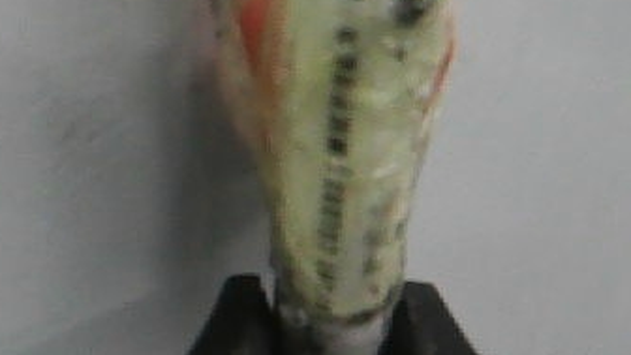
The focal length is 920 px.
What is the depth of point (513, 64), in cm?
13.2
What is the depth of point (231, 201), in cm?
12.3
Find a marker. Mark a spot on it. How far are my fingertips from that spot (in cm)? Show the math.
Where the fingertips would meet: pixel (330, 347), depth ≈ 11.6 cm
Marker: pixel (367, 23), depth ≈ 8.3 cm
Ahead = object depth - fingertip depth = 8.3 - 11.6 = -3.3 cm
Right of the fingertips ≈ 0.3 cm
Down from the fingertips ≈ -3.9 cm
Distance = sqrt(ahead^2 + right^2 + down^2) = sqrt((-3.3)^2 + 0.3^2 + (-3.9)^2) = 5.1 cm
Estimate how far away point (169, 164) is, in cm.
11.6
